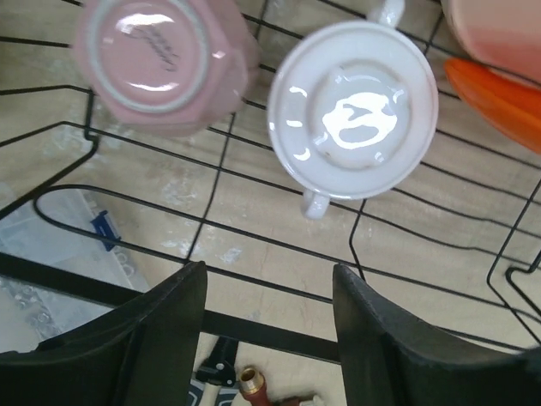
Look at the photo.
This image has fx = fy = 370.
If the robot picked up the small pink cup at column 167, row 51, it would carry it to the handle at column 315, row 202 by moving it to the right in the frame.
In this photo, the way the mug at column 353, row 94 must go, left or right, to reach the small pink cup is left.
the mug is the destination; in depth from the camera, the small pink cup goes farther
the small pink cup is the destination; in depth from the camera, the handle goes closer
